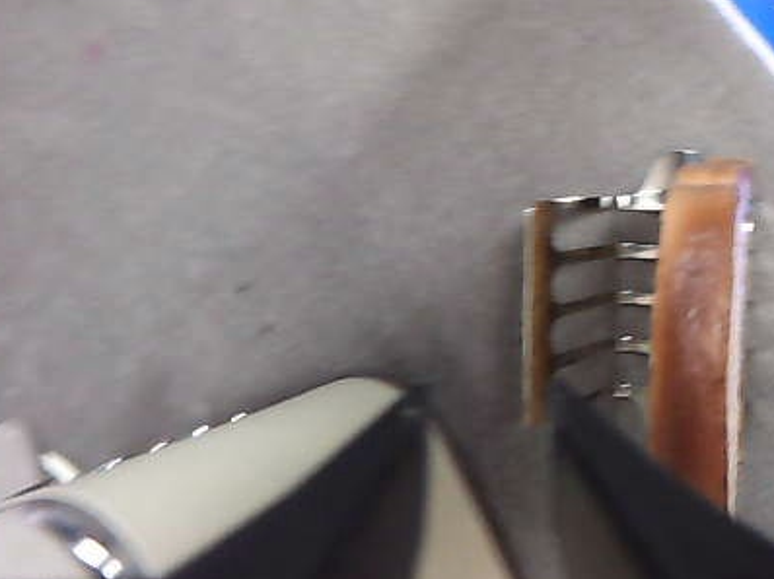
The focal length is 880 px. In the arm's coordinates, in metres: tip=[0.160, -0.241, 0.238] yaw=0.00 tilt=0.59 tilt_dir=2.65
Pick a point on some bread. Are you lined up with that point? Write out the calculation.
Bread: at (703, 329)
Going straight down, the gripper lands at: (688, 334)
Offset right in the picture ≈ 0.003 m
Offset up in the picture ≈ 0.001 m
Picture right, in the arm's axes = (cos(yaw), sin(yaw)) = (cos(0.00), sin(0.00)) = (1.000, 0.000)
Picture up, in the arm's axes = (-sin(yaw), cos(yaw)) = (0.000, 1.000)
Move = offset right × picture right + offset up × picture up = 0.003 × (1.000, 0.000) + 0.001 × (0.000, 1.000) = (0.003, 0.001) m
Goal = tip + move = (0.160, -0.241) + (0.003, 0.001) = (0.163, -0.240) m
Length of the move = √(0.003² + 0.001²) = 0.003 m
Lined up (within 0.02 m)? 0.003 < 0.02, so yes
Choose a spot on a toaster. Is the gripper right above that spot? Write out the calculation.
Toaster: at (220, 482)
Going straight down, the gripper lands at: (688, 334)
Offset right in the picture ≈ -0.148 m
Offset up in the picture ≈ -0.062 m
Picture right, in the arm's axes = (cos(yaw), sin(yaw)) = (cos(0.00), sin(0.00)) = (1.000, 0.000)
Picture up, in the arm's axes = (-sin(yaw), cos(yaw)) = (0.000, 1.000)
Move = offset right × picture right + offset up × picture up = -0.148 × (1.000, 0.000) + (-0.062) × (0.000, 1.000) = (-0.148, -0.062) m
Goal = tip + move = (0.160, -0.241) + (-0.148, -0.062) = (0.012, -0.303) m
Length of the move = √((-0.148)² + (-0.062)²) = 0.160 m
Lined up (within 0.02 m)? 0.160 ≥ 0.02, so no
